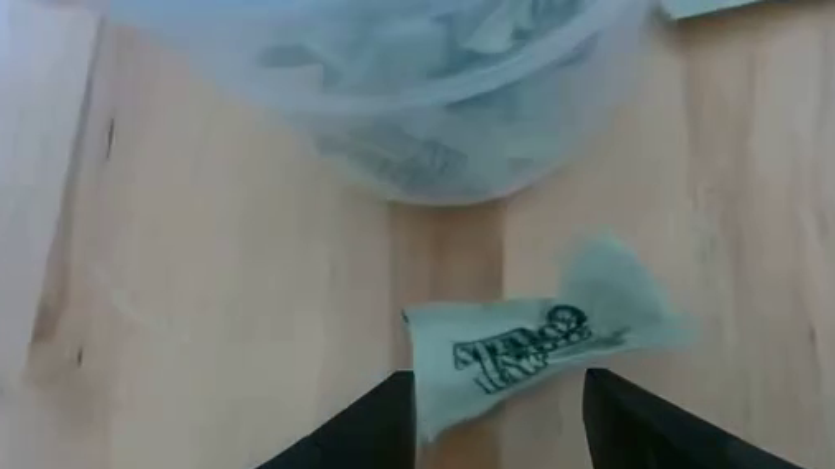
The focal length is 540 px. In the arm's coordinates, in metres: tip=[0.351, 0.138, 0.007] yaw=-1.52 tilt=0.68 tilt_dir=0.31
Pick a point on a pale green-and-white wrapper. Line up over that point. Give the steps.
Pale green-and-white wrapper: at (491, 346)
Going straight down, the gripper lands at: (508, 397)
Gap right in the image ~ -0.003 m
Gap up in the image ~ 0.010 m
Image right, in the arm's axes = (cos(yaw), sin(yaw)) = (cos(-1.52), sin(-1.52)) = (0.051, -0.999)
Image up, in the arm's axes = (-sin(yaw), cos(yaw)) = (0.999, 0.051)
Move = gap right * image right + gap up * image up = -0.003 * (0.051, -0.999) + 0.010 * (0.999, 0.051) = (0.010, 0.004) m
Target = tip + move = (0.351, 0.138) + (0.010, 0.004) = (0.361, 0.142) m
Distance to move = sqrt(0.010**2 + 0.004**2) = 0.011 m
Lined up to begin with (within 0.02 m)? 0.011 < 0.02, so yes
